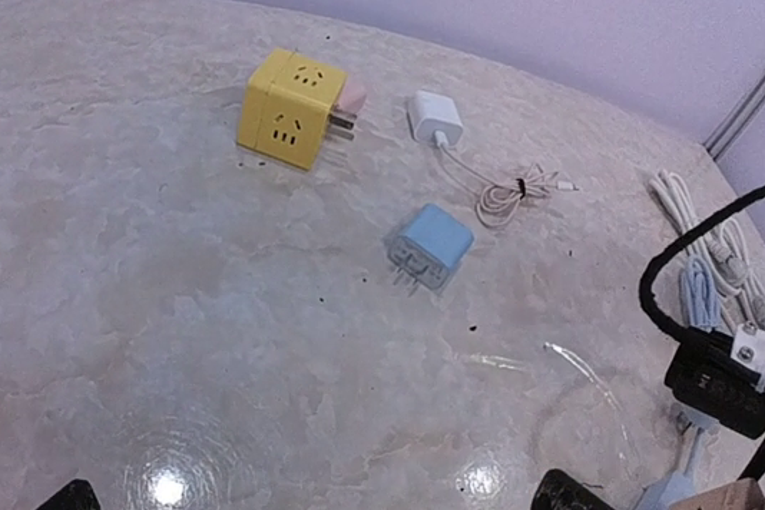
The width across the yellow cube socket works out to 2 inches.
